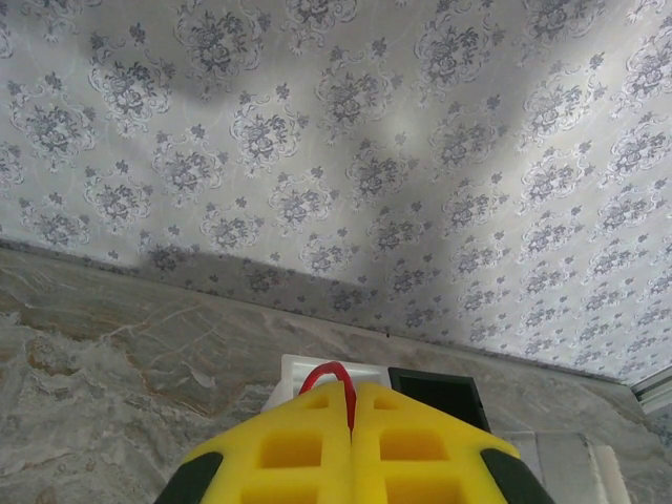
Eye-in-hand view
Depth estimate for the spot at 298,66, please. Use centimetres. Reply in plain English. It's 33.6 cm away.
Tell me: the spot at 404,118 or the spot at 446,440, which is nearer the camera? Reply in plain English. That's the spot at 446,440.
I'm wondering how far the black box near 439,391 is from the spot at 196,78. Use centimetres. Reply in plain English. Around 41.4 cm, point to point.
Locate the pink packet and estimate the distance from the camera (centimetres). No pink packet in view, so I can't say.
